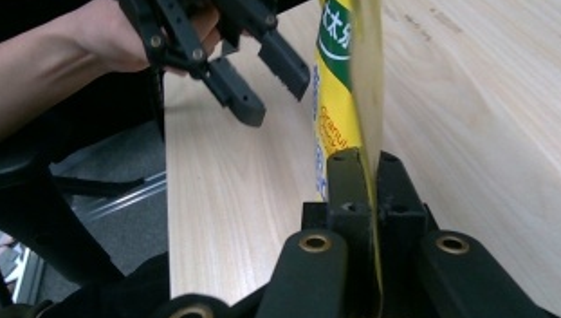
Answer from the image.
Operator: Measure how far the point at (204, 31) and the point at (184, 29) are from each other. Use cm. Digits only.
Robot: 4.4
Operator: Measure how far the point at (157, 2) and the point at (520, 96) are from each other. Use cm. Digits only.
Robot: 24.9
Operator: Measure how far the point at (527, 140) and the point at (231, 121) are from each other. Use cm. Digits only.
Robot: 24.5
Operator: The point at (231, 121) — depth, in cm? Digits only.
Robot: 37.1
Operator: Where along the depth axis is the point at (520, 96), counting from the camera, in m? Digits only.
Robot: 0.264
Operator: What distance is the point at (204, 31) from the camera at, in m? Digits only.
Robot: 0.269
